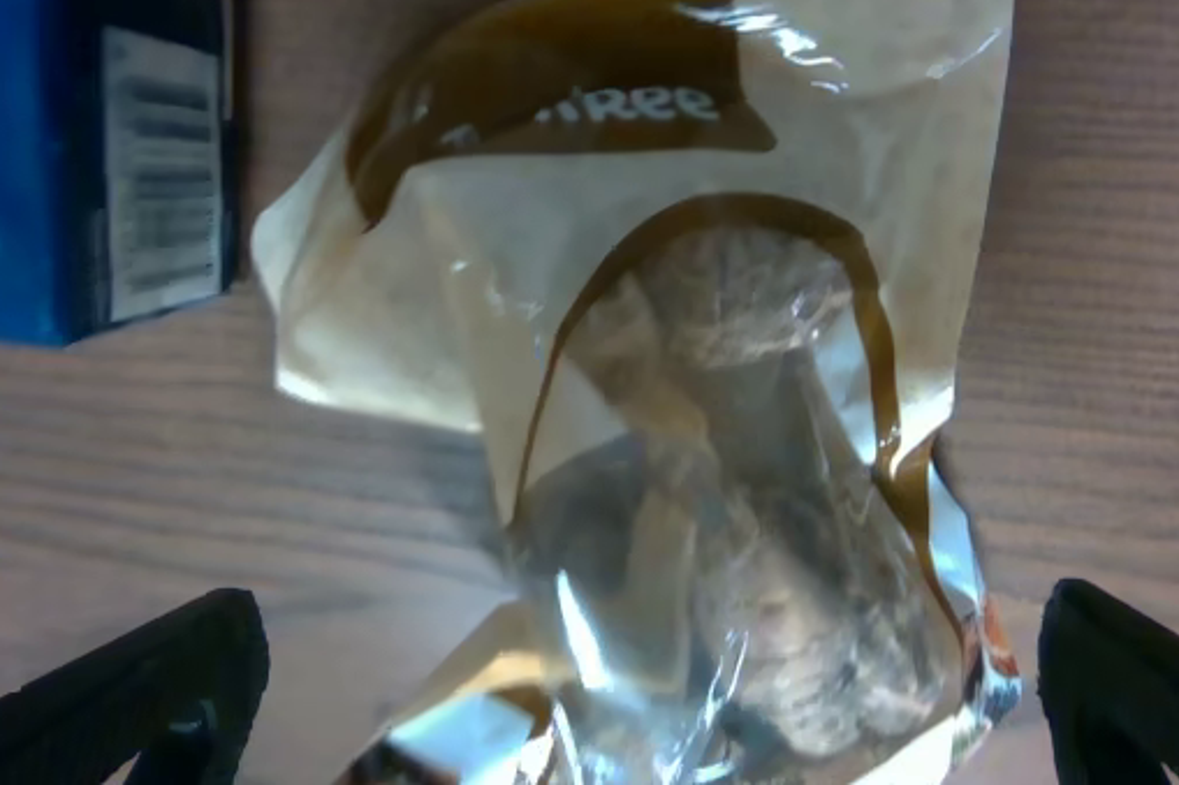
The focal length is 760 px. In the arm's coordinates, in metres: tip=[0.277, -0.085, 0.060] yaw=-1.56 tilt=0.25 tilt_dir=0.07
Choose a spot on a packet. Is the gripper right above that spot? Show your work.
Packet: at (730, 415)
Spot straight below the gripper: (614, 605)
Gap right in the image ~ 0.016 m
Gap up in the image ~ 0.022 m
Image right, in the arm's axes = (cos(yaw), sin(yaw)) = (cos(-1.56), sin(-1.56)) = (0.011, -1.000)
Image up, in the arm's axes = (-sin(yaw), cos(yaw)) = (1.000, 0.011)
Move = gap right * image right + gap up * image up = 0.016 * (0.011, -1.000) + 0.022 * (1.000, 0.011) = (0.022, -0.016) m
Target = tip + move = (0.277, -0.085) + (0.022, -0.016) = (0.299, -0.101) m
Distance to move = sqrt(0.022**2 + (-0.016)**2) = 0.027 m
Lined up (within 0.02 m)? 0.027 >= 0.02, so no
